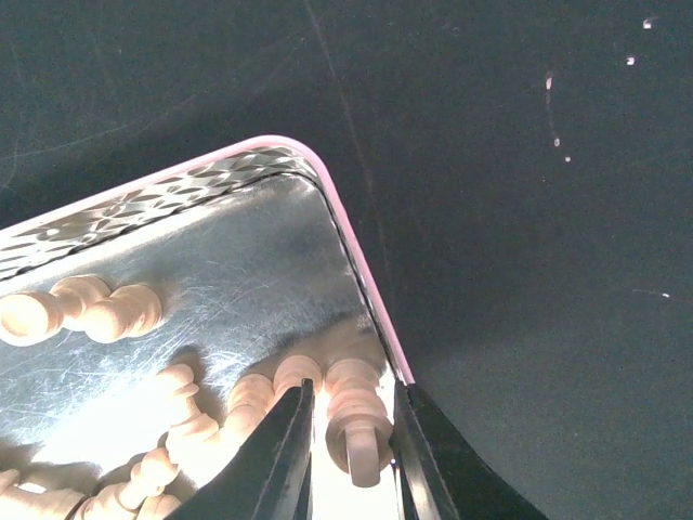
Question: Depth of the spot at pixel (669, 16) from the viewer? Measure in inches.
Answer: 5.7 inches

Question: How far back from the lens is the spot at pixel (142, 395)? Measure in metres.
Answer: 0.134 metres

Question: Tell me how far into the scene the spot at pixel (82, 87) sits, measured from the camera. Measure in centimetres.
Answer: 13.6 centimetres

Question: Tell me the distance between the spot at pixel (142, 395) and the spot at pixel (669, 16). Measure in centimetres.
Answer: 21.8 centimetres

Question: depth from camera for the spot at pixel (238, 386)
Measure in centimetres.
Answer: 13.0 centimetres

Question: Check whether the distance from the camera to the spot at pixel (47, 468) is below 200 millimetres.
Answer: Yes

